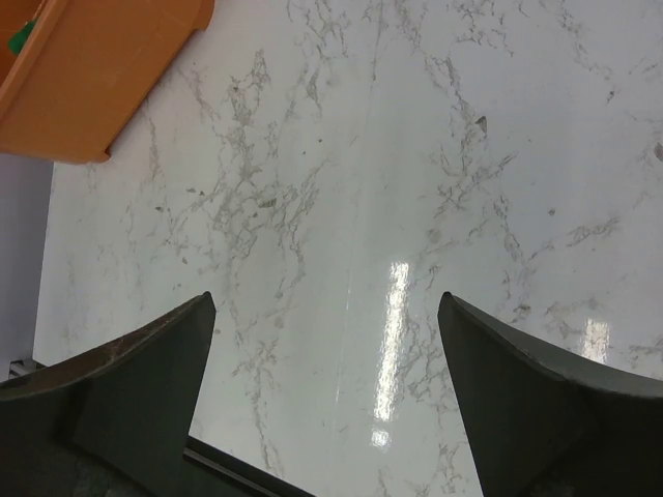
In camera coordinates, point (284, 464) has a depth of 43.6 cm.
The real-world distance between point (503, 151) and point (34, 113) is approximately 51.9 cm.
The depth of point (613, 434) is 5.8 cm.
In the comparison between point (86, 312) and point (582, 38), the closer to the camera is point (582, 38).
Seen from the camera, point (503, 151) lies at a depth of 34.4 cm.
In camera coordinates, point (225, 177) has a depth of 49.5 cm.
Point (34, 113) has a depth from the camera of 47.3 cm.
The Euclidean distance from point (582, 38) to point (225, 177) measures 38.2 cm.
